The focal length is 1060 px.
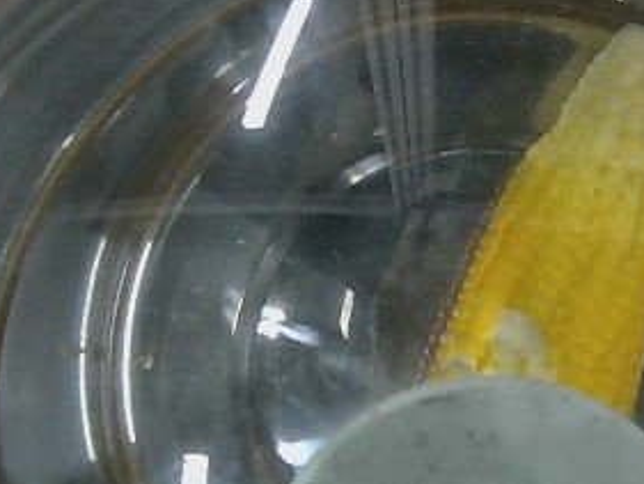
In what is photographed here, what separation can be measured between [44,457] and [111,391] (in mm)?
24

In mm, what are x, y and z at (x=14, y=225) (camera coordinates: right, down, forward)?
(-58, -3, 209)

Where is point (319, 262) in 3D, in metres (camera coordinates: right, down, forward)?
(0.000, 0.005, 0.261)

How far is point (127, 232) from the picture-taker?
0.767 ft

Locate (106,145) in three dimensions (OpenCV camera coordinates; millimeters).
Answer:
(-42, -19, 216)

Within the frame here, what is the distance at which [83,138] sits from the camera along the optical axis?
211mm

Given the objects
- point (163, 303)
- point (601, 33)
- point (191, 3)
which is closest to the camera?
point (191, 3)

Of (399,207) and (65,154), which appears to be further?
(399,207)

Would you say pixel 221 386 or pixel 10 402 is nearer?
pixel 10 402

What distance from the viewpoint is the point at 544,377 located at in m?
0.23

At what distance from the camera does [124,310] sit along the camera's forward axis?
0.794 feet

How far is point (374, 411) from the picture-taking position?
15.3 centimetres

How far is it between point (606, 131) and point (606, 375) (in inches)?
2.16

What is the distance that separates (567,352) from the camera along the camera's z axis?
23.3 cm

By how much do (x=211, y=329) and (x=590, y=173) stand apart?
0.316 ft

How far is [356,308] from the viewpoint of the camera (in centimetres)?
26.4

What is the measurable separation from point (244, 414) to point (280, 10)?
103mm

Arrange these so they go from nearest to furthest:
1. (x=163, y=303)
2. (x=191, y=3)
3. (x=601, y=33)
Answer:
(x=191, y=3)
(x=601, y=33)
(x=163, y=303)

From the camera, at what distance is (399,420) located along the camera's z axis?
0.498 feet

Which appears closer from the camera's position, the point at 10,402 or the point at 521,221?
the point at 10,402

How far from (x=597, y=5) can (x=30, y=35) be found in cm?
11.1

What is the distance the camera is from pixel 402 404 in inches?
6.01

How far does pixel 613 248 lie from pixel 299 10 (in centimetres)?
8.6
